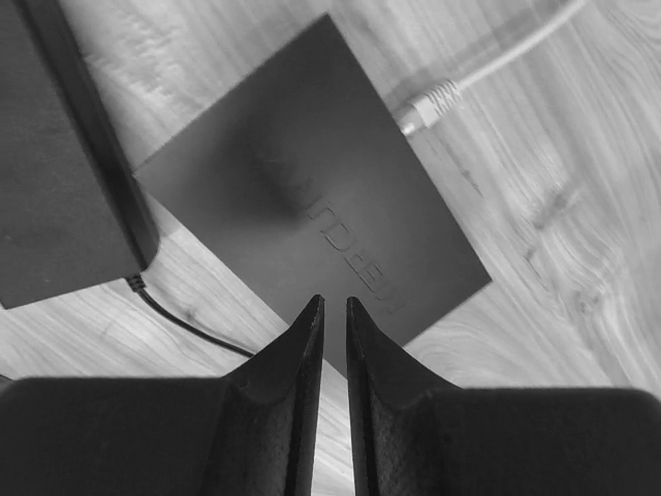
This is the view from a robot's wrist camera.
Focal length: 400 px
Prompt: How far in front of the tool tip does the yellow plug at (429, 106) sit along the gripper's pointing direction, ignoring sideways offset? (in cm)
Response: 9 centimeters

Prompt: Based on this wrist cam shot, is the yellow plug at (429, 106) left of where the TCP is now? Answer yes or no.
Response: no

